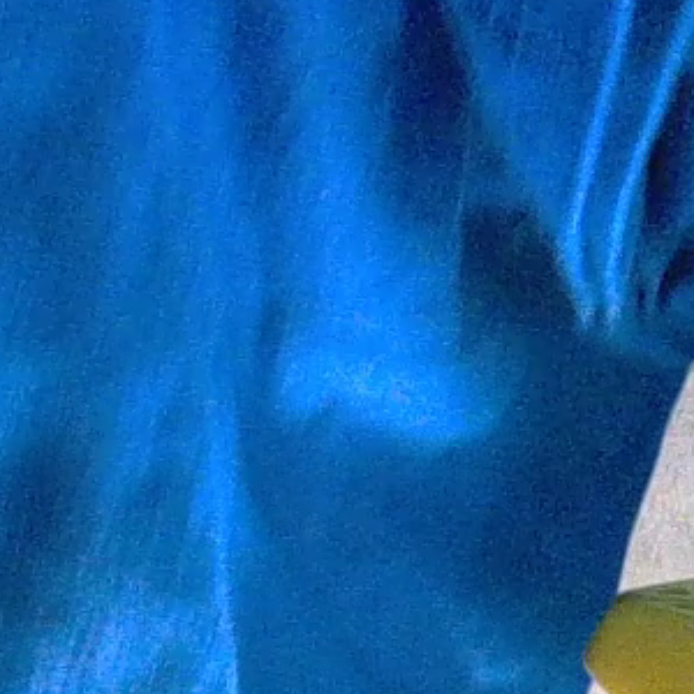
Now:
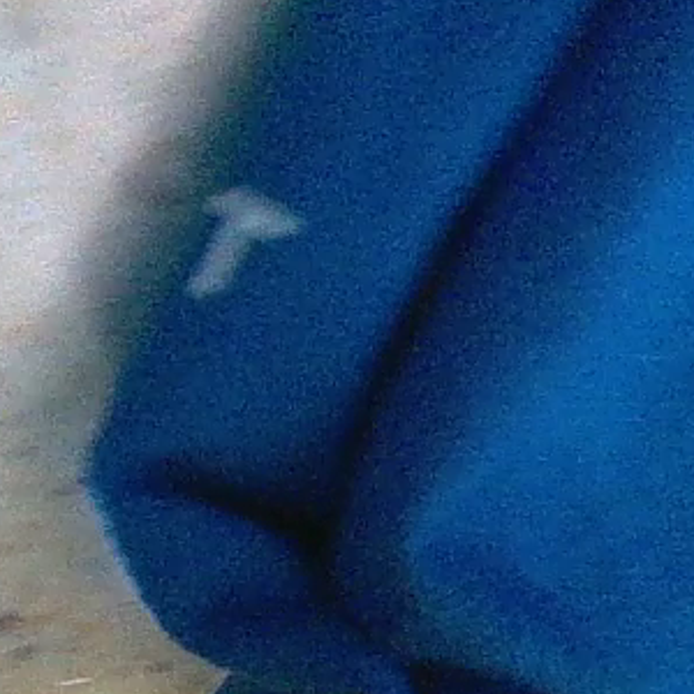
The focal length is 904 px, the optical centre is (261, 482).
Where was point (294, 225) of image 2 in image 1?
out of view
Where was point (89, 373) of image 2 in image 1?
out of view
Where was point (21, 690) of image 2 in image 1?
out of view
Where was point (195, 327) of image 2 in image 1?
out of view
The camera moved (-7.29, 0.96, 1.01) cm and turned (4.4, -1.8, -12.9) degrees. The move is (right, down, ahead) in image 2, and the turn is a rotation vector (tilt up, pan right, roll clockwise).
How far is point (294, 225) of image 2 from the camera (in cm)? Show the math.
Match in image 1: out of view, so can't triangulate
Depth ≈ 6.9 cm
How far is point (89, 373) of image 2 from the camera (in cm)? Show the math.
Match in image 1: out of view, so can't triangulate
Depth ≈ 6.9 cm
